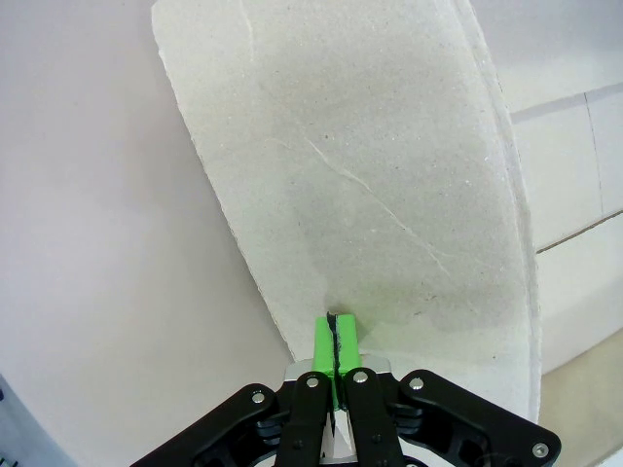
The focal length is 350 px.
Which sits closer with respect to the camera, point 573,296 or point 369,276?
point 369,276

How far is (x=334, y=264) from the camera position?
0.137 metres

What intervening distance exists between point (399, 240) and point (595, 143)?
0.187 meters

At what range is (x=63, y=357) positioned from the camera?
0.822ft

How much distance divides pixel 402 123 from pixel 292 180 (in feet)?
0.148

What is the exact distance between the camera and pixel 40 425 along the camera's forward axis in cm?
29.6

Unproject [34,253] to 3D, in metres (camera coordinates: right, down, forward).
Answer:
(-0.218, 0.012, 0.218)

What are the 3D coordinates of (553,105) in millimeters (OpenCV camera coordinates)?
(154, -84, 174)

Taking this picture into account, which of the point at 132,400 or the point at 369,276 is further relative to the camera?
the point at 132,400

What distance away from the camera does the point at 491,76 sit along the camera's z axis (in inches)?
3.45

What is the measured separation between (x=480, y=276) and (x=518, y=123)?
0.402 ft

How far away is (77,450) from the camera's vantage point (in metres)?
0.304

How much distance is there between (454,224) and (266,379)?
0.188m

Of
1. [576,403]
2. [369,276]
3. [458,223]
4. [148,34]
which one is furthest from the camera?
[576,403]

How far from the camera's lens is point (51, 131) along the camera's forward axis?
18.7 cm

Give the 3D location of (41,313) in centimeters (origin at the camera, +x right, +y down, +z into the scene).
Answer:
(-23.2, 6.6, 23.6)

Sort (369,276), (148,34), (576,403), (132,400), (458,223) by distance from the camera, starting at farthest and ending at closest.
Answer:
(132,400)
(576,403)
(148,34)
(369,276)
(458,223)

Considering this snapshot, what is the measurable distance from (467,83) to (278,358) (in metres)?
0.208

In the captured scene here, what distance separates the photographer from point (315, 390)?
3.69 inches

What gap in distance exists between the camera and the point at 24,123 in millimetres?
185

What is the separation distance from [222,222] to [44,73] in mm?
171

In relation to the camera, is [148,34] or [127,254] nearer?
[148,34]

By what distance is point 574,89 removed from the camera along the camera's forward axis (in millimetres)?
169
